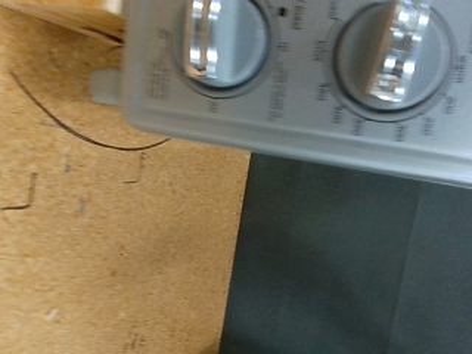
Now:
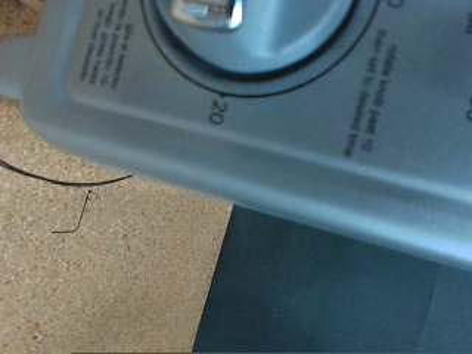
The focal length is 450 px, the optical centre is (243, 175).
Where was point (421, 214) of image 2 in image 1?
[303, 142]
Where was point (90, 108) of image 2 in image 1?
[156, 110]
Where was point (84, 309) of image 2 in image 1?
[150, 235]
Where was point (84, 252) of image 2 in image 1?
[145, 196]
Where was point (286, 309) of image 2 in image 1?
[302, 230]
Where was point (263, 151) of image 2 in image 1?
[235, 122]
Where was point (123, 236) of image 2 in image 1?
[168, 183]
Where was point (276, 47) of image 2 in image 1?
[233, 76]
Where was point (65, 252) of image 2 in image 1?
[133, 196]
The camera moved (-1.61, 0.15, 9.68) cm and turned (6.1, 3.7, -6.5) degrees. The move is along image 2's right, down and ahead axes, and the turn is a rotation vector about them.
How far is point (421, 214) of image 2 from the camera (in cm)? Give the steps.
Same point in image 1: (303, 142)
Lens distortion: small
Without the rotation = (303, 142) rotated by (-6.1, -3.7, 6.5) degrees = (274, 195)
Parallax in x = 274 - 421 = -147 px
Pixels from centre = 274 - 243 = 31 px
Depth = (focal length × move right - pixels from centre × move ahead) / parallax = (450 × (-1.61) - 31 × 9.68) / (-147) = (-724.5 - 300.08) / (-147) = -1024.58 / (-147) = 7.0 cm
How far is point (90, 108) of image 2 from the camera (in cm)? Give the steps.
Same point in image 1: (156, 110)
Lens distortion: small
Without the rotation = (156, 110) rotated by (-6.1, -3.7, 6.5) degrees = (132, 147)
Parallax in x = 132 - 90 = 42 px
Pixels from centre = 132 - 243 = -111 px
Depth = (focal length × move right - pixels from centre × move ahead) / parallax = (450 × (-1.61) - (-111) × 9.68) / 42 = (-724.5 - (-1074.48)) / 42 = 349.98 / 42 = 8.3 cm
